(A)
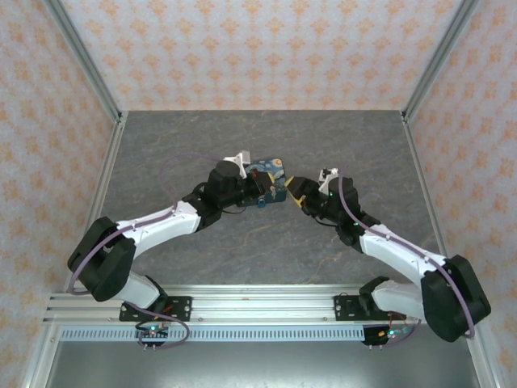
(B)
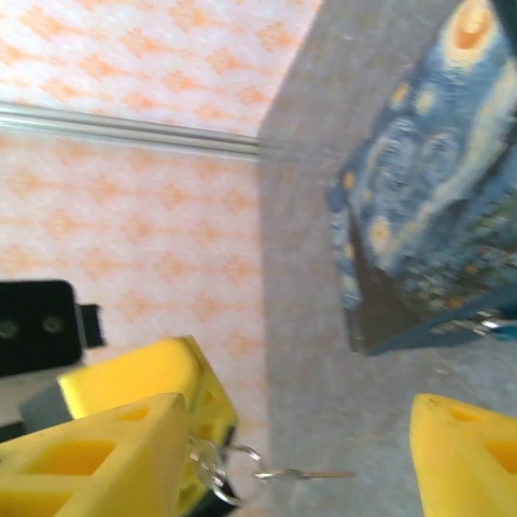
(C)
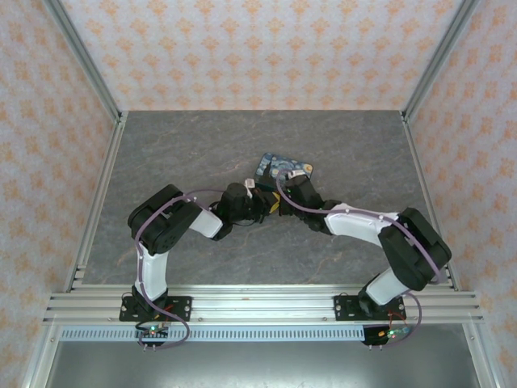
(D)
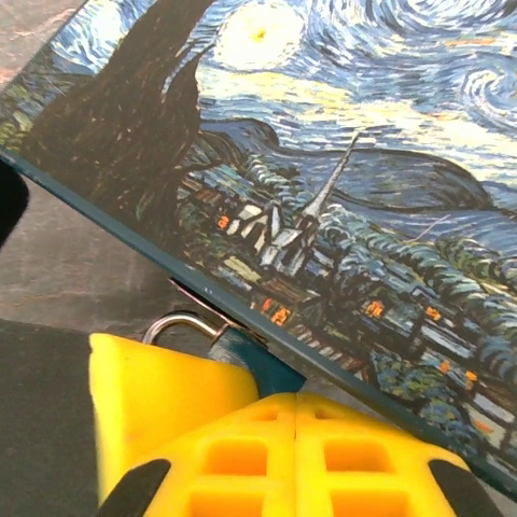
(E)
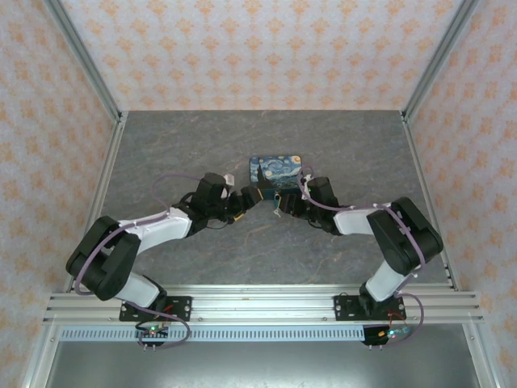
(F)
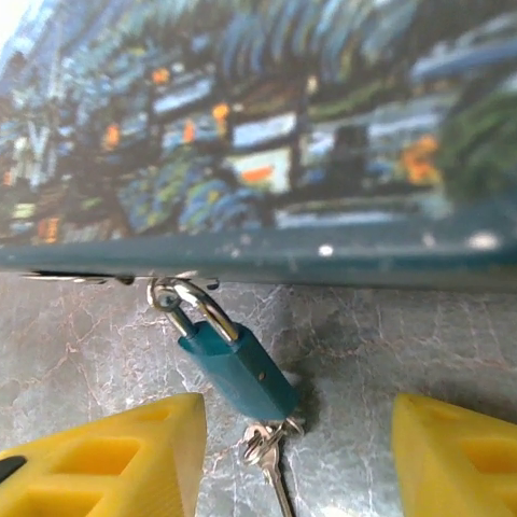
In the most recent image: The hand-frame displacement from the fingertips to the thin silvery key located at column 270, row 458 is 0.01m left, 0.03m down and 0.01m forward.
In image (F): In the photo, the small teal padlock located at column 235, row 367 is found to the left of the gripper.
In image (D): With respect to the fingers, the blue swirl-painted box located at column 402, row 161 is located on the right.
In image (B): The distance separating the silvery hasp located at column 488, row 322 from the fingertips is 0.15m.
